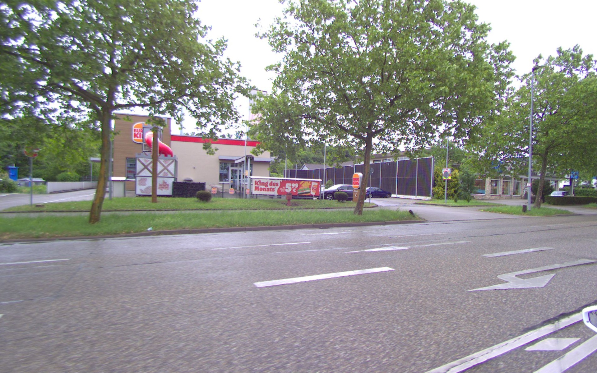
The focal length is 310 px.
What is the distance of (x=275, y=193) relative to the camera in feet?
71.1

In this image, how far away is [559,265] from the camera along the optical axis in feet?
20.6

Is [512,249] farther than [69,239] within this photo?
No

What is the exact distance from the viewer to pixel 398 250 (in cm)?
777

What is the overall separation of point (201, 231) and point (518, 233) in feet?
37.7

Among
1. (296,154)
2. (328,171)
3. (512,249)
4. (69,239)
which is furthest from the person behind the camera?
(328,171)

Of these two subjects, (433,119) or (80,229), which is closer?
(80,229)

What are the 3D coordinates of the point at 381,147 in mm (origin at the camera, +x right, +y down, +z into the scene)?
(5405, -2662, 20390)

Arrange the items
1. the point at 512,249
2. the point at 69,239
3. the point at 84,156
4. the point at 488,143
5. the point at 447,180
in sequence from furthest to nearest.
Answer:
the point at 447,180 → the point at 488,143 → the point at 84,156 → the point at 69,239 → the point at 512,249

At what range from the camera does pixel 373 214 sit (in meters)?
15.5

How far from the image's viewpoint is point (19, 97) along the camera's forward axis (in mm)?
10951

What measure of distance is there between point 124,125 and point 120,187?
32.1ft

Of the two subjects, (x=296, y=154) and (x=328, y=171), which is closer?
(x=296, y=154)

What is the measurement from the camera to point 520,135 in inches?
1109

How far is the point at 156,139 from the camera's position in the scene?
56.7 ft

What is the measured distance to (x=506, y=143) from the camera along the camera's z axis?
2437 centimetres

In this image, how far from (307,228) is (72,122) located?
11255 mm

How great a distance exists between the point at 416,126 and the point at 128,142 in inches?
944

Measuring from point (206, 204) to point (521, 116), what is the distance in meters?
24.5

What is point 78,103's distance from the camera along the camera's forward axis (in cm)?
1339

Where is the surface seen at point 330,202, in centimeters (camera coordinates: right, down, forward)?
(207, 92, 2128)

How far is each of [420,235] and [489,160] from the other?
73.5 feet

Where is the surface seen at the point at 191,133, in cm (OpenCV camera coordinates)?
(-1035, -507, 2896)
